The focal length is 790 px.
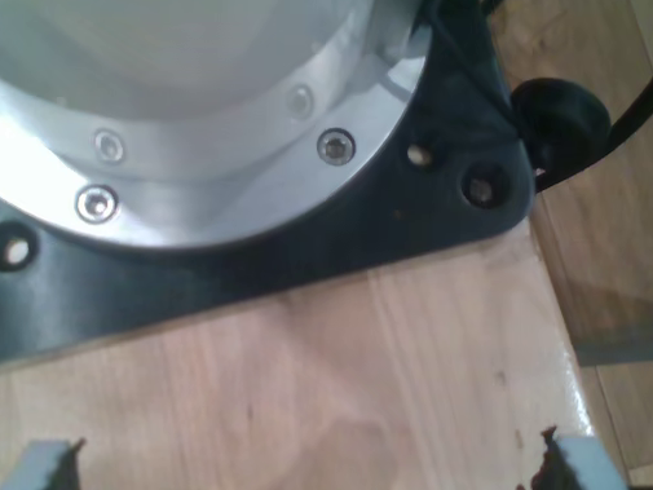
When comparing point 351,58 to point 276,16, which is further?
point 351,58

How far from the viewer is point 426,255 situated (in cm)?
18.9

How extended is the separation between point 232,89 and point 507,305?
0.106 m

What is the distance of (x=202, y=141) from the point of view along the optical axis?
0.396 ft

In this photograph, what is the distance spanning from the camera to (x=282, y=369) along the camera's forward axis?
183 millimetres

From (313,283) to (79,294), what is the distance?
0.053 metres

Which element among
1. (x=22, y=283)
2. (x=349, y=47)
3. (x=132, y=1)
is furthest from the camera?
(x=22, y=283)

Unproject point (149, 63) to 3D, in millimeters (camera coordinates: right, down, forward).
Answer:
(-21, -21, 93)

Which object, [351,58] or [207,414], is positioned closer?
[351,58]

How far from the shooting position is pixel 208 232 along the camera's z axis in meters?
0.167

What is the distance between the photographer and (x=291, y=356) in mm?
183

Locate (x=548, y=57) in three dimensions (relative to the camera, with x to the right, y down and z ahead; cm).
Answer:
(29.0, -24.4, 103.4)

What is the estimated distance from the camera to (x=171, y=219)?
16.6 centimetres

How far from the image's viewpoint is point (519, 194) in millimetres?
187

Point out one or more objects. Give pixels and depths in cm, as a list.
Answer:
- black plate (237,256): 16.8 cm

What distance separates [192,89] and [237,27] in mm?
15

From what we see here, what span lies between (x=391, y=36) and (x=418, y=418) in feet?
0.305

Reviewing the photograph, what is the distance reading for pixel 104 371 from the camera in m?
0.180
